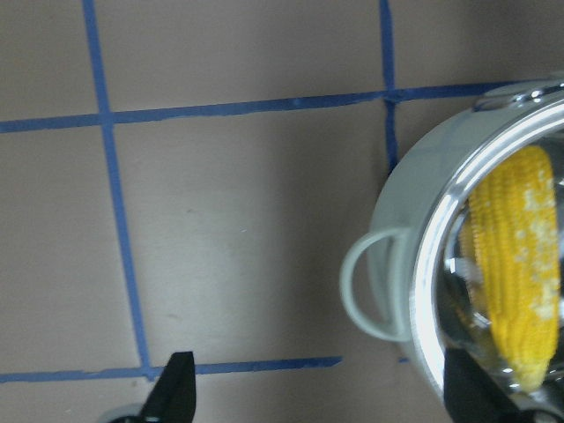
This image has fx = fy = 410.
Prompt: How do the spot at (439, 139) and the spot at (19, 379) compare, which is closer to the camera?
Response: the spot at (439, 139)

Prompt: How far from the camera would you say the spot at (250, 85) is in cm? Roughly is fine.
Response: 34 centimeters

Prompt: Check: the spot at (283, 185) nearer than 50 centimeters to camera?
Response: yes

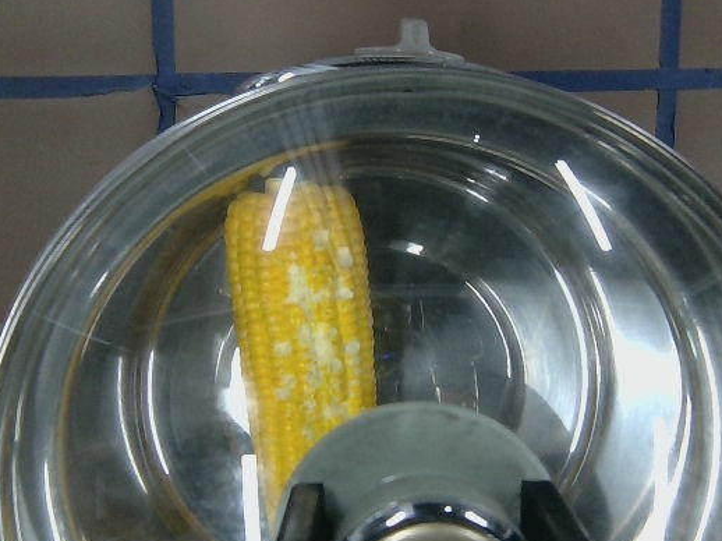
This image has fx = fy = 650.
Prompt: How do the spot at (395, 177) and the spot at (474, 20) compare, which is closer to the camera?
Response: the spot at (395, 177)

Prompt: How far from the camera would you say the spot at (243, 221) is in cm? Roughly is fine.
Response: 23 centimeters

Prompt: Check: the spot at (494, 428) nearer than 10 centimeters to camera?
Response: no

